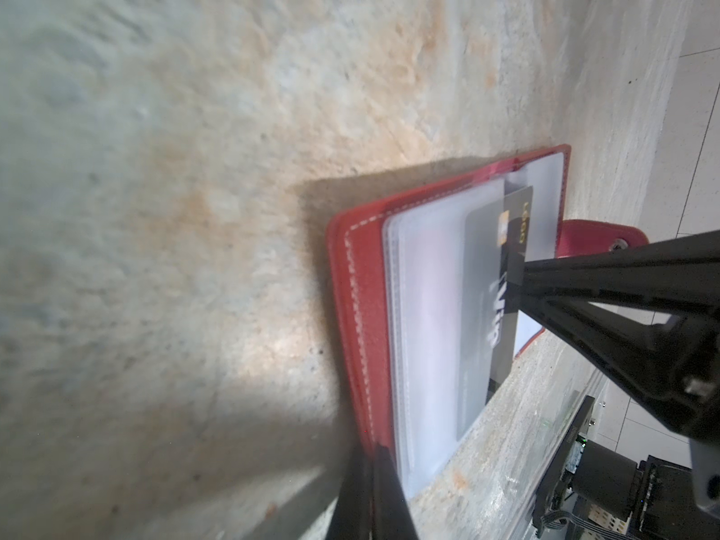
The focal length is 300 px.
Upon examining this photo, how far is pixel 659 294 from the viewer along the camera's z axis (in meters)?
0.100

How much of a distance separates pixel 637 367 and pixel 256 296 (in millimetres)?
141

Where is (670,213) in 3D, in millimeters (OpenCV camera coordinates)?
(530, -90, 502)

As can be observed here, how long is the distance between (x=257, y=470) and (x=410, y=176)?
7.8 cm

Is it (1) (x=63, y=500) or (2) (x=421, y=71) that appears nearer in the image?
(1) (x=63, y=500)

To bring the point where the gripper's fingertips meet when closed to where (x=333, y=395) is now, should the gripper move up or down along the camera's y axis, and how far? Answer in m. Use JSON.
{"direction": "up", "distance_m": 0.024}

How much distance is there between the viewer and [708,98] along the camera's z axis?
0.454 meters

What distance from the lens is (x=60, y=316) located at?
0.042m

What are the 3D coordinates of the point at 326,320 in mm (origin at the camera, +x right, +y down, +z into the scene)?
(-8, 12, 73)

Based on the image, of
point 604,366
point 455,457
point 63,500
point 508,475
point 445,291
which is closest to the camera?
point 63,500

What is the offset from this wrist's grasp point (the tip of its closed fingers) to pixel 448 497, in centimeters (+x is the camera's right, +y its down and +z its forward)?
(4.3, 5.2, 5.4)

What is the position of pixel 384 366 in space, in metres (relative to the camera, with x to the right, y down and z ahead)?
(0.007, 0.026, 0.085)

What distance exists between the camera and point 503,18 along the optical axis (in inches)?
4.03

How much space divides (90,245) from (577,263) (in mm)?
149

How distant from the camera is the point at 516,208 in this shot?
123 millimetres

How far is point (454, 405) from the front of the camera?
0.390ft

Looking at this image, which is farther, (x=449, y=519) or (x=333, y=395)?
(x=449, y=519)

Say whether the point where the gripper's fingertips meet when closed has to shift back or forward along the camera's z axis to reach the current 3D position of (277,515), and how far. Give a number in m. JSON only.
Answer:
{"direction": "back", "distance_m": 0.019}

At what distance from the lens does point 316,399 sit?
0.075m

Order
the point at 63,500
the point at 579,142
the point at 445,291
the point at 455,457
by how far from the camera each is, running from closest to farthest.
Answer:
the point at 63,500
the point at 445,291
the point at 455,457
the point at 579,142

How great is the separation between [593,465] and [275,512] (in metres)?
0.417

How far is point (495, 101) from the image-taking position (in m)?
0.108

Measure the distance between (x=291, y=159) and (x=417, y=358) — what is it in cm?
6.7

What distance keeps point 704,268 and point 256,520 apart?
6.09 inches

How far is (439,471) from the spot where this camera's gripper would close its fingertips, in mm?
50

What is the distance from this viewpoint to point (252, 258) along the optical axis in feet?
0.191
